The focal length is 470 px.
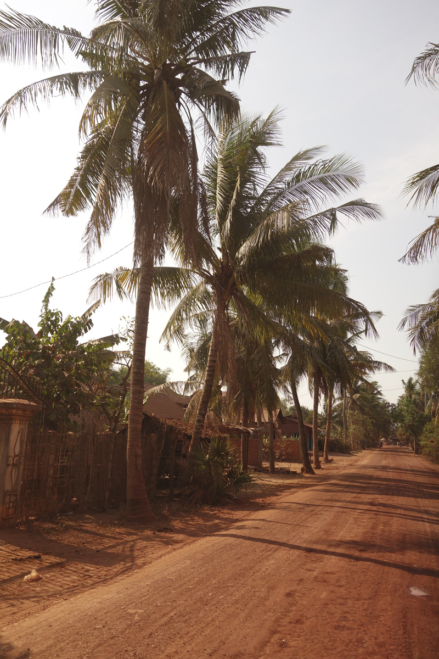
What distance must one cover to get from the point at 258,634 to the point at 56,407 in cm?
749

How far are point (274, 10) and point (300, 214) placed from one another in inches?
175

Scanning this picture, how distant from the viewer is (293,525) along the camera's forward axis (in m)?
8.55

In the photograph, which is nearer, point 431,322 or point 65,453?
point 65,453

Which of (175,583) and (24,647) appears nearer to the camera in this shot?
(24,647)

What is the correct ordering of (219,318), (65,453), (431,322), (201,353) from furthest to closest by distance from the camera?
(201,353) > (431,322) > (219,318) > (65,453)

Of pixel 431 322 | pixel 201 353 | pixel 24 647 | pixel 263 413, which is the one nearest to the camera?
pixel 24 647

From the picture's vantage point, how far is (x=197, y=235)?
1064 centimetres

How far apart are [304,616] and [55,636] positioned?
2165 mm

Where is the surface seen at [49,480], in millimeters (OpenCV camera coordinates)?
(-3081, 2733, 8555)

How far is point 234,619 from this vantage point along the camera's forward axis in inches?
165

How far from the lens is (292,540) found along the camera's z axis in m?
7.40

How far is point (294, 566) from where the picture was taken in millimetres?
5938

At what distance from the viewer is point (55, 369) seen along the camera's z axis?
10.5m

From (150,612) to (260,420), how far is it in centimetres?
1862

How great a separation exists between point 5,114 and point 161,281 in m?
5.67

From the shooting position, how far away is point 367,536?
7.69 meters

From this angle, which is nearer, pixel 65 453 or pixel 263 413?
pixel 65 453

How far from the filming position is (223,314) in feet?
41.0

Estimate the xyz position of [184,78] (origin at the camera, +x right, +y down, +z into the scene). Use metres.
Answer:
(-0.72, -5.12, 9.63)

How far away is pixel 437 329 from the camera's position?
1459 centimetres

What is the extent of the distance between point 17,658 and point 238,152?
1239 cm

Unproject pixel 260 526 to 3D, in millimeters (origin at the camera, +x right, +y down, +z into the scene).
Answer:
(744, 3589, 8578)
